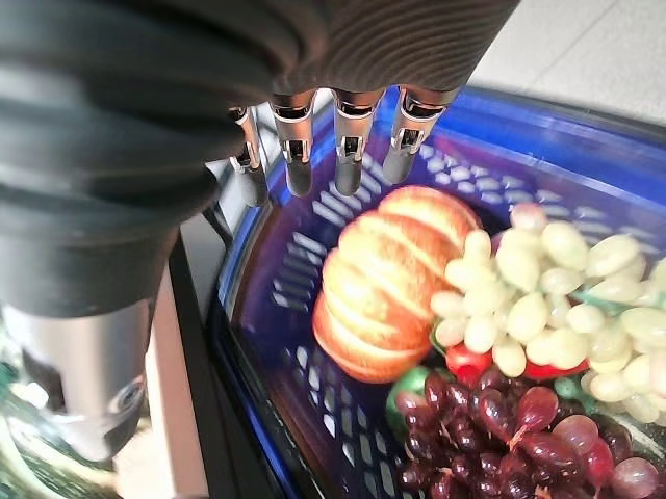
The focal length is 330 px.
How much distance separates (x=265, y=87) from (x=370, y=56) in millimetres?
26

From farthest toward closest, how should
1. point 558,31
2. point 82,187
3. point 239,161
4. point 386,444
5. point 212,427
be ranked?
point 558,31
point 386,444
point 212,427
point 239,161
point 82,187

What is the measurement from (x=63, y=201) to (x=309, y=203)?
1.092 feet

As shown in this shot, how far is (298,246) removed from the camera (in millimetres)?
385

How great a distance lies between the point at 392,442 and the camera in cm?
33.2

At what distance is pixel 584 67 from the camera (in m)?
0.48

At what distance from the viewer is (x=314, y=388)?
1.140ft

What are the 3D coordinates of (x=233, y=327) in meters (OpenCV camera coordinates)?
(-0.086, 0.065, 0.337)

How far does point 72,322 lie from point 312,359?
0.35 metres

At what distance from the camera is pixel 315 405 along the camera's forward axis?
0.33 meters

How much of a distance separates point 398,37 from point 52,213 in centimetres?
6.8

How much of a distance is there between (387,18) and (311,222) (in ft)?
1.06

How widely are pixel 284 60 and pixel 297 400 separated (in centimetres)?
31.2

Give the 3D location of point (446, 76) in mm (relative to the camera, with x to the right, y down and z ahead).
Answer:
(33, -48, 83)

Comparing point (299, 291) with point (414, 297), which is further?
point (299, 291)

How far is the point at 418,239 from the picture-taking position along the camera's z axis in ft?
0.95

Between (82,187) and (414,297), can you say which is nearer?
(82,187)

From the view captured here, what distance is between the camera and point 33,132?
38mm

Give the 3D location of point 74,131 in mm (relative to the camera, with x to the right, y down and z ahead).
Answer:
(-29, -16, 40)

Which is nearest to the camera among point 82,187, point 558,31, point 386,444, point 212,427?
point 82,187

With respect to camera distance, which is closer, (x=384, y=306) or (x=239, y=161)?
(x=239, y=161)

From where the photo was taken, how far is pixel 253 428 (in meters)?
0.27

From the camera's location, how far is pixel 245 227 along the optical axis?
342 millimetres
